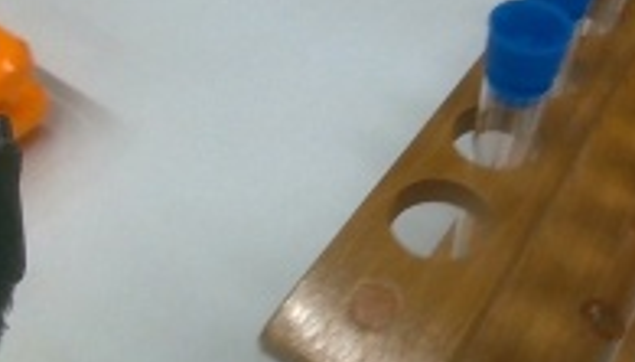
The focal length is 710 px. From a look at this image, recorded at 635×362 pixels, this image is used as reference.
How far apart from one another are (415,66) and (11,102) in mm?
177

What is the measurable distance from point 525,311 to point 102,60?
0.232 meters

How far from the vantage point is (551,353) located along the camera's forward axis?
214 millimetres

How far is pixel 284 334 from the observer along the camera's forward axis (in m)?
0.144

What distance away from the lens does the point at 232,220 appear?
0.273 metres

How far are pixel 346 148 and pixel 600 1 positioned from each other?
0.410 ft

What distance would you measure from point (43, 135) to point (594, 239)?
22.9 centimetres

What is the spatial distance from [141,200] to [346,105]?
3.81 inches

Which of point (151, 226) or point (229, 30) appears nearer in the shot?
point (151, 226)

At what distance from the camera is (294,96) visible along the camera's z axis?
0.318 m

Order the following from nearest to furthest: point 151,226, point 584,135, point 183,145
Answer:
point 584,135 < point 151,226 < point 183,145

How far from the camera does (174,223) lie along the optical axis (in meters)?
0.274

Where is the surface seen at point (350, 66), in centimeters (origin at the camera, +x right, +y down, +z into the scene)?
(1.5, -5.4, 32.9)

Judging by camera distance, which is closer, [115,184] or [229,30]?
[115,184]

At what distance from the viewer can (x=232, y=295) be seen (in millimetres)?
251

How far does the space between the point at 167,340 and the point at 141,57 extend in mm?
159

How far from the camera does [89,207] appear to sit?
282mm

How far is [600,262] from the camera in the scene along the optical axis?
234 mm

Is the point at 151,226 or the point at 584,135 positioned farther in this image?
the point at 151,226

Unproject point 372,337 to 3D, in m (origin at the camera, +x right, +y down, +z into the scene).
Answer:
(0.011, 0.030, 0.142)

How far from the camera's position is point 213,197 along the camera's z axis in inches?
11.09

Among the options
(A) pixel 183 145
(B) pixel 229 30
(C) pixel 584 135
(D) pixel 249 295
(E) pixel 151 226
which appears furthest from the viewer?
(B) pixel 229 30

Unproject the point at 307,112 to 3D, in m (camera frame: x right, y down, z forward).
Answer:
(-0.005, -0.031, 0.311)
